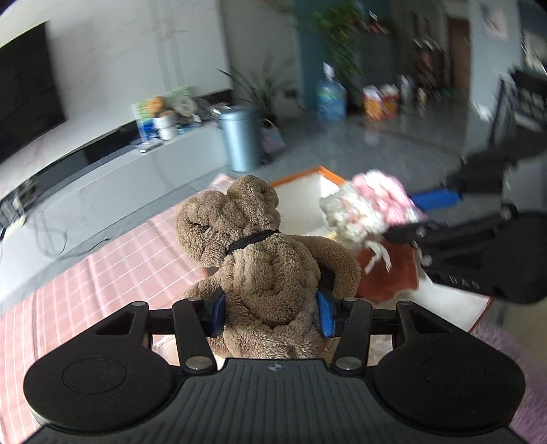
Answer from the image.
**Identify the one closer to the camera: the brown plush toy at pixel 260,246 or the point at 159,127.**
the brown plush toy at pixel 260,246

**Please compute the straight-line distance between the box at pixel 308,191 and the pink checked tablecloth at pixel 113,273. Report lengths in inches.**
~14.6 in

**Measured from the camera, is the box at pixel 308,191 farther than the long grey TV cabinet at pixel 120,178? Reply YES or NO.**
NO

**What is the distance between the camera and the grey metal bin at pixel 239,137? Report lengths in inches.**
~56.9 in

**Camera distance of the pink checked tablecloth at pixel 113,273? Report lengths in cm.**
~39.0 cm

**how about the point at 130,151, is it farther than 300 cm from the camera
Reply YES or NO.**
NO

